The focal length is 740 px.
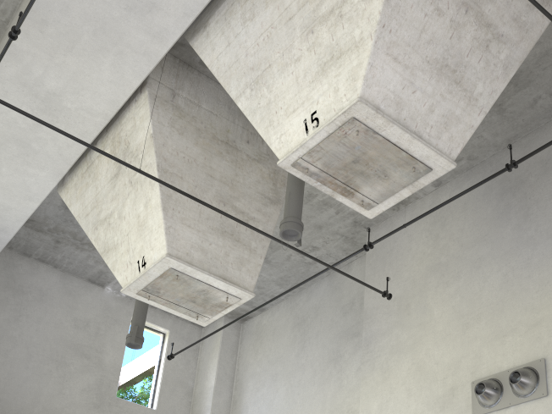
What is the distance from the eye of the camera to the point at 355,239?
12435mm

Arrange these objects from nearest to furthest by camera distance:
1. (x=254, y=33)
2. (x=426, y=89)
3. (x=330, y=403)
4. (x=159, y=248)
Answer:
(x=426, y=89)
(x=254, y=33)
(x=159, y=248)
(x=330, y=403)

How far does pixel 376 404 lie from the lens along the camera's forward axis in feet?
33.2

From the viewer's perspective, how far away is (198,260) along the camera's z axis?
8.43 meters

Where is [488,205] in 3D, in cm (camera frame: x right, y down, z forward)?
(285, -1, 1013)

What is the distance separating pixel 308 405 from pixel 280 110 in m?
6.52

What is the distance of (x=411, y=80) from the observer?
6.50m

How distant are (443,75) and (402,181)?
0.98 meters

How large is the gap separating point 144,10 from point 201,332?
8.59 m

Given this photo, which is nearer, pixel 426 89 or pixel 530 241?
pixel 426 89

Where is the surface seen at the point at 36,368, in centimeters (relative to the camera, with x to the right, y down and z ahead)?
(-425, 284, 1290)

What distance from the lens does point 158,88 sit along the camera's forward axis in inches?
364

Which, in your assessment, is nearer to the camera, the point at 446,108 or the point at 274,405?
the point at 446,108

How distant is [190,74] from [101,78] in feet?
3.91

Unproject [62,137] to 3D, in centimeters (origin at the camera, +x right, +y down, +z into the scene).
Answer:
(-276, -87, 991)

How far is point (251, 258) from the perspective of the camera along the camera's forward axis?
894 centimetres

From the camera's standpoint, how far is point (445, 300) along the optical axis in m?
9.95

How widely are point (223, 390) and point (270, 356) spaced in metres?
1.27

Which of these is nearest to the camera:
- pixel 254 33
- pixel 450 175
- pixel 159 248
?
pixel 254 33

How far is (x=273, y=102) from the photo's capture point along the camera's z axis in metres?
7.25

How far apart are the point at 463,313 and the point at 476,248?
931 mm

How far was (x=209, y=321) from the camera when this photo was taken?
9298 mm
